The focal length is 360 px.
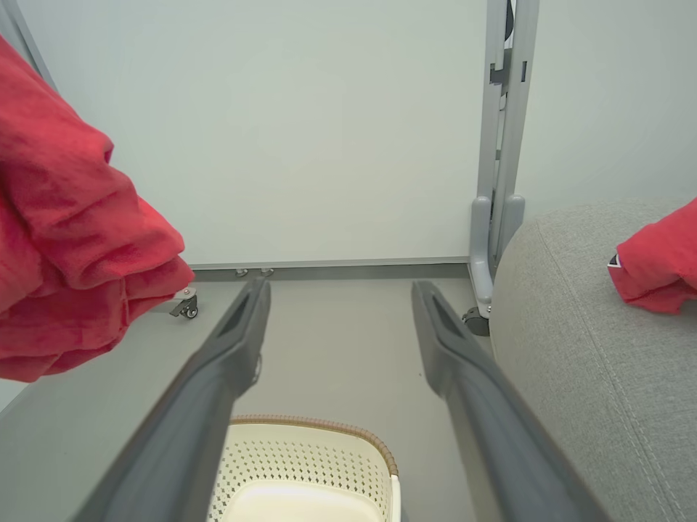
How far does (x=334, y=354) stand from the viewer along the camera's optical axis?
79.4 cm

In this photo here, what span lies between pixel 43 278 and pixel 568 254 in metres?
0.49

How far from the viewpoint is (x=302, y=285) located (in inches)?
40.14

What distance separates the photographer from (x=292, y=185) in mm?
856

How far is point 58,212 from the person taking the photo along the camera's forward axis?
0.477 feet

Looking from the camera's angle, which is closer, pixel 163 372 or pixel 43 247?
pixel 43 247

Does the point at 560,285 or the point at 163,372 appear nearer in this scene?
the point at 560,285

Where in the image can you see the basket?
(306, 472)

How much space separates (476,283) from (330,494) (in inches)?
20.39

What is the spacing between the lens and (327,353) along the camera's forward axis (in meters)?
0.80

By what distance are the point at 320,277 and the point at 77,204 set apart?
900 mm

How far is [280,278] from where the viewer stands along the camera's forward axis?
1064 millimetres

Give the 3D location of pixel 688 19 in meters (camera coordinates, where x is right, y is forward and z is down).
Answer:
(0.563, 0.587, -0.401)

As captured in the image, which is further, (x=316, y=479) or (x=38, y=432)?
(x=38, y=432)

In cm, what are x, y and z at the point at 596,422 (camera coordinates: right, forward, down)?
(20.0, 29.6, 13.1)

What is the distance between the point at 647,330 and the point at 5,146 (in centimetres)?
44.9

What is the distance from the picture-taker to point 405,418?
64.7 centimetres

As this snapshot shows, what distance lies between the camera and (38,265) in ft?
0.51
